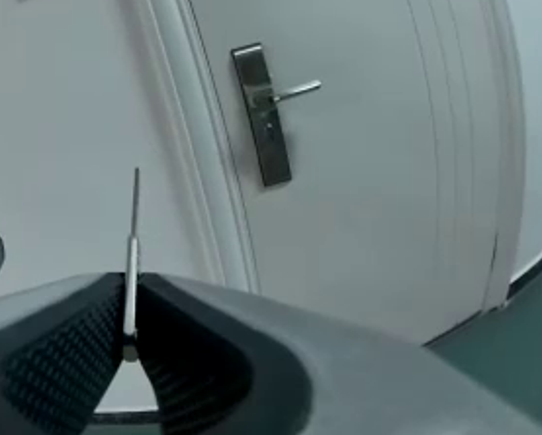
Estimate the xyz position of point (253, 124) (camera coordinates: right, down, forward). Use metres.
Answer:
(-0.032, -0.205, 0.665)

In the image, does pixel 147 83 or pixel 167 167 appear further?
pixel 167 167

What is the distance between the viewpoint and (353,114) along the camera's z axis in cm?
73.4

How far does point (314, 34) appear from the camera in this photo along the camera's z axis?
2.074 feet

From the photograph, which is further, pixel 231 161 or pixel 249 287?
pixel 249 287

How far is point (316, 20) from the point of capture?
0.62 metres

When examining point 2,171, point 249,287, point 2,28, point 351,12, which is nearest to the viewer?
point 2,28

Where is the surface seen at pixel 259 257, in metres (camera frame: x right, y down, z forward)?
(-0.028, 0.102, 0.812)

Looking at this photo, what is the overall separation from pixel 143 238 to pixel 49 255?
0.26 metres

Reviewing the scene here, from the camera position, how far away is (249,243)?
2.585 ft

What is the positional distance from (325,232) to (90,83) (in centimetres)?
68.8

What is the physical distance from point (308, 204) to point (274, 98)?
0.27 metres

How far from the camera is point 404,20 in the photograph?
0.69 metres

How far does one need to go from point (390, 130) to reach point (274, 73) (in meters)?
0.34

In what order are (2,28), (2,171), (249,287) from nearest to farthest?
(2,28) < (2,171) < (249,287)

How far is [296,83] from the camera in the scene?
663 millimetres

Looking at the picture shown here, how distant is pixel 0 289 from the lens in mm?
634

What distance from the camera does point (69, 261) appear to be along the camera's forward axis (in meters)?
0.66

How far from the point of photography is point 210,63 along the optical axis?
58.7 centimetres

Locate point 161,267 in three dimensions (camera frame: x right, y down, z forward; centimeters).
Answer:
(-26.3, 13.5, 73.7)

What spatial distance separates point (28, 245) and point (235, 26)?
761mm

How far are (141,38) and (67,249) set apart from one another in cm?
56.1

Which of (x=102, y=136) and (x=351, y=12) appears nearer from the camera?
(x=102, y=136)
